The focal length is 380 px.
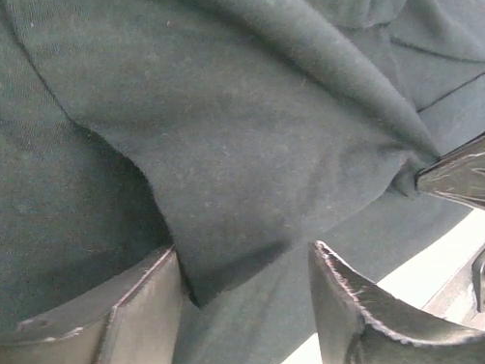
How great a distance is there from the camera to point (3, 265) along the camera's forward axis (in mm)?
133

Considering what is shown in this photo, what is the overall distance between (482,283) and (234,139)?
0.372 m

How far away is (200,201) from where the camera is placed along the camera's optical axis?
0.512ft

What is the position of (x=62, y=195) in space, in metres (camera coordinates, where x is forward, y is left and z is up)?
(0.140, 0.065, -0.005)

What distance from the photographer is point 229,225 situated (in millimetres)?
164

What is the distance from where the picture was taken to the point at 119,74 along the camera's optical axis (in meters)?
0.137

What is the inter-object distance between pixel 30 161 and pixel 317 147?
5.01 inches

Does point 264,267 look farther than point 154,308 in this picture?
Yes

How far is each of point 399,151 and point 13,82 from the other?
194 millimetres

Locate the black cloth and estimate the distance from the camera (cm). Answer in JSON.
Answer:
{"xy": [194, 96], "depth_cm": 15.7}

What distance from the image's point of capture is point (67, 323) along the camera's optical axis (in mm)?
74

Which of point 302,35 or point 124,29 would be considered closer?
point 124,29

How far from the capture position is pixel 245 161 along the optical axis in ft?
0.555

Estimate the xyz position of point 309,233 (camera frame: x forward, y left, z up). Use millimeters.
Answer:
(183, -33, -25)

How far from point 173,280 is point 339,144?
0.119 meters

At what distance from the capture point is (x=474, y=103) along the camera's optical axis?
32.4cm

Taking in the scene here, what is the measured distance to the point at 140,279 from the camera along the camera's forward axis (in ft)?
0.334

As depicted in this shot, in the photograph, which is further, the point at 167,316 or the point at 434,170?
the point at 434,170
